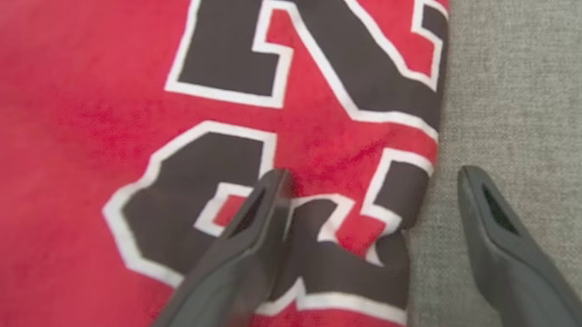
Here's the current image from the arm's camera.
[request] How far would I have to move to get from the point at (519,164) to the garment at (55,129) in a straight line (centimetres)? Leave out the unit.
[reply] 12.5
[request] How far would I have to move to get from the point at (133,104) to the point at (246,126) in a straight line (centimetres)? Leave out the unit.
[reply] 3.1
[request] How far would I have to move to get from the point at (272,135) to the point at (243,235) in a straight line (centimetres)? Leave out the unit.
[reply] 3.2
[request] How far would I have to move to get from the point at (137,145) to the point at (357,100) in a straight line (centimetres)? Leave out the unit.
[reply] 5.8
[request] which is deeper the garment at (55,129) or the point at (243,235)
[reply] garment at (55,129)
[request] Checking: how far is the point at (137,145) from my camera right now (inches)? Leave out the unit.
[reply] 4.7
